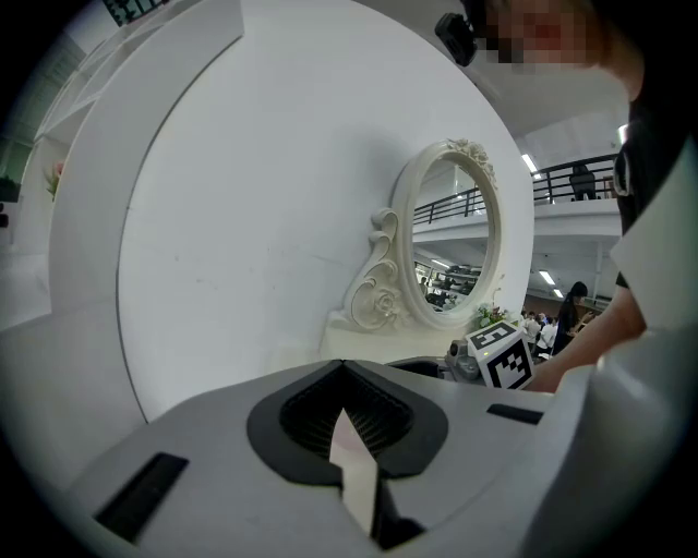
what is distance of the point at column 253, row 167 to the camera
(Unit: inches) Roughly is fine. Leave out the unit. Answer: 13
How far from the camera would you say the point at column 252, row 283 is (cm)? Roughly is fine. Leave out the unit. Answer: 37
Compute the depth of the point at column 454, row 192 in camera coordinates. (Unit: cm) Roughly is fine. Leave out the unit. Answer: 49
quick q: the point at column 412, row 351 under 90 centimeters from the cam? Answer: Yes
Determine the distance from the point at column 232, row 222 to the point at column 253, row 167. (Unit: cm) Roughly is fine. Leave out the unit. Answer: 15
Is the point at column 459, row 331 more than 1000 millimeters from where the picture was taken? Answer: No
